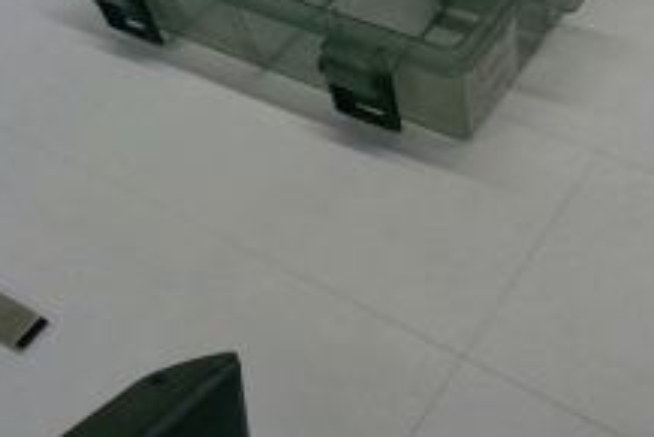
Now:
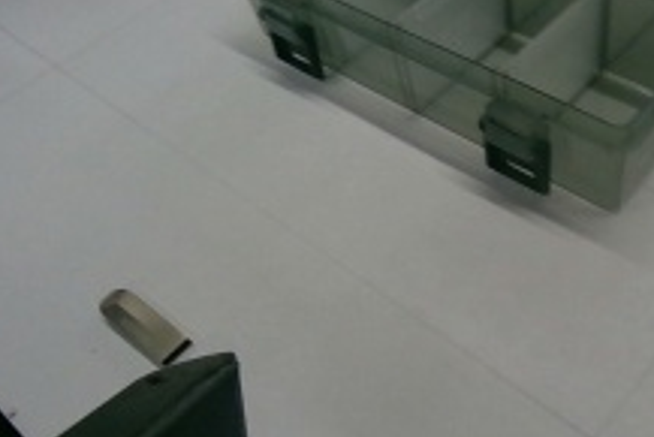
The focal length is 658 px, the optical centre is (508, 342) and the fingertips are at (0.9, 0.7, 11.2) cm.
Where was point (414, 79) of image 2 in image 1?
[252, 31]
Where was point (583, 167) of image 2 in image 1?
[428, 98]
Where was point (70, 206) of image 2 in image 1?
out of view
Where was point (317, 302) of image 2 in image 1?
[178, 265]
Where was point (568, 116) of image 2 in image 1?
[413, 50]
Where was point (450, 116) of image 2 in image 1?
[298, 67]
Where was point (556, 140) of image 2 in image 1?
[399, 74]
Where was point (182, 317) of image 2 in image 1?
[34, 298]
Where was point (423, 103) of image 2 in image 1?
[268, 57]
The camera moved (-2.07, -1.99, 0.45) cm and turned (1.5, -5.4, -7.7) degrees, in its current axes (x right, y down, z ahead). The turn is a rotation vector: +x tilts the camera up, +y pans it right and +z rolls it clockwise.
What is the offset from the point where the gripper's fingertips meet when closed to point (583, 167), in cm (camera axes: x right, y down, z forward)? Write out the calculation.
Same point in image 1: (428, 98)
Lens distortion: small
With the camera's turn undone = (428, 98) rotated by (-1.5, 5.4, 7.7) degrees = (522, 114)
Shift in x = 522 - 583 = -61 px
Pixels from centre = 522 - 508 = 14 px
Depth = (focal length * move right - pixels from centre * move ahead) / shift = (658 * (-2.07) - 14 * 0.45) / (-61) = (-1362.06 - 6.3) / (-61) = -1368.36 / (-61) = 22.4 cm
Right of the camera = (x - centre x) * depth / focal length = (583 - 508) * 22.4 / 658 = 2.6 cm
Down from the camera = (y - centre y) * depth / focal length = (167 - 342) * 22.4 / 658 = -6.0 cm
From the fingertips = (right, down, depth) - fingertips = (2.6, -6.0, 22.4) - (0.9, 0.7, 11.2) = (1.7, -6.7, 11.2) cm
Between the fingers? no
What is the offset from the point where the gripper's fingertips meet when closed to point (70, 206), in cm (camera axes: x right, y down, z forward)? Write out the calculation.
Same point in image 1: out of view, so can't triangulate
Depth by eye ~ 25.7 cm
Right of the camera ~ -17.3 cm
Down from the camera ~ -5.4 cm
From the fingertips = (right, down, depth) - fingertips = (-17.3, -5.4, 25.7) - (0.9, 0.7, 11.2) = (-18.2, -6.1, 14.5) cm
Between the fingers? no
